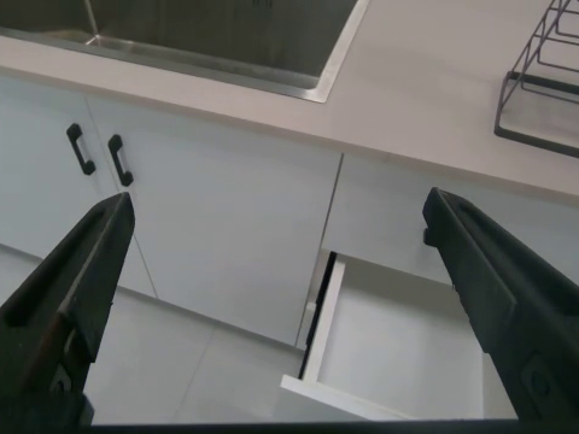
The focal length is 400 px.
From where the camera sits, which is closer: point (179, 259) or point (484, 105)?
point (484, 105)

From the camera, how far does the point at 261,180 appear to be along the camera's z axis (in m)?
0.564

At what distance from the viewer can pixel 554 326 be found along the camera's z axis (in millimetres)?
79

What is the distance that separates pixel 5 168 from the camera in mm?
723

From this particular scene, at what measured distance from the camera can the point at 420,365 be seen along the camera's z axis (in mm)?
714

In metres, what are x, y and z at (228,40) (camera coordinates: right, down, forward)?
(-0.138, -0.393, 0.855)

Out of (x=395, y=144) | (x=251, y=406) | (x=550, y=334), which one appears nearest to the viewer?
(x=550, y=334)

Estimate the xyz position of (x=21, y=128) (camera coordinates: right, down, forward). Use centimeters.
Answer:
(-46.0, -15.3, 61.8)

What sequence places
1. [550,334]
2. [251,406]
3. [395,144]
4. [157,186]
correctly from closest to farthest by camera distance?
[550,334] → [395,144] → [157,186] → [251,406]

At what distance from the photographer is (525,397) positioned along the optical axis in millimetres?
87

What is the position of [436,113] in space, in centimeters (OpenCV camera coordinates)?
(19.2, -13.7, 53.7)

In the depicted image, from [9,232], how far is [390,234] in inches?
37.30

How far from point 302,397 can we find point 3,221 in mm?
861

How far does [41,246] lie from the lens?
94.9cm

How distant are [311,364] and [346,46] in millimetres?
500

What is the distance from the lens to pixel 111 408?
90.3 cm

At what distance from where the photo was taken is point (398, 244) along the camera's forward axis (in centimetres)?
59.1

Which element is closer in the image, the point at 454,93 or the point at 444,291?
the point at 454,93

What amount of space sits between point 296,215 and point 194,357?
609 millimetres

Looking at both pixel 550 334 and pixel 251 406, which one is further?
pixel 251 406

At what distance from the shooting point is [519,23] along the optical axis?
0.772 metres

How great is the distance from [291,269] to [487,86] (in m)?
0.425

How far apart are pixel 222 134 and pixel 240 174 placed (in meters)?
0.072
